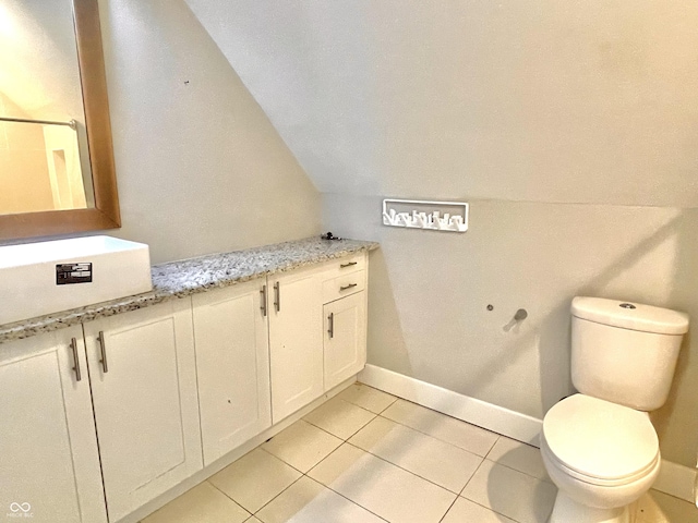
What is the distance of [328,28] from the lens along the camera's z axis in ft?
5.43

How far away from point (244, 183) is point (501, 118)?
130cm

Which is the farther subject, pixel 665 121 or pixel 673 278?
pixel 673 278

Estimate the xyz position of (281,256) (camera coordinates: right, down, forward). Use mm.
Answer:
(-337, -25, 2148)

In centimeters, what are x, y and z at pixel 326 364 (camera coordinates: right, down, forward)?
(-12, 57, 236)

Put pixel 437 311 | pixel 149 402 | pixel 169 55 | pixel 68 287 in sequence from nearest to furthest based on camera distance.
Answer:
pixel 68 287
pixel 149 402
pixel 169 55
pixel 437 311

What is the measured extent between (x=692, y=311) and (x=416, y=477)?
1309 millimetres

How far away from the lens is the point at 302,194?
262 cm

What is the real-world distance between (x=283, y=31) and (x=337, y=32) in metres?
0.25

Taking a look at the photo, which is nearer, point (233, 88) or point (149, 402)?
point (149, 402)

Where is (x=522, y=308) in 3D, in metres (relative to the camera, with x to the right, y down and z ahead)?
(0.84, 0.23, 2.06)

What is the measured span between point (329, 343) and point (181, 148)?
1.24 meters

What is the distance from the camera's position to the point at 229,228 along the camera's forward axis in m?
2.23

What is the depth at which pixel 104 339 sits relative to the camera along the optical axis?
1.40 m

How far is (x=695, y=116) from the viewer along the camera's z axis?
1.36 m

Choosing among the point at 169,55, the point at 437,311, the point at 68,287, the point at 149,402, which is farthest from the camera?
the point at 437,311

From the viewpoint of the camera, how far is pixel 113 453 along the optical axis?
148cm

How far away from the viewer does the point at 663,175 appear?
1.58 metres

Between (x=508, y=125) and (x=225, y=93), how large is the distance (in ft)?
4.41

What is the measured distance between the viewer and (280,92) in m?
2.10

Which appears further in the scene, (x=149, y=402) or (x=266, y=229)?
(x=266, y=229)

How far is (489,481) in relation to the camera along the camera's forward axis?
6.15 feet

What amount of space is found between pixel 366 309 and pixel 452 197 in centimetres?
87
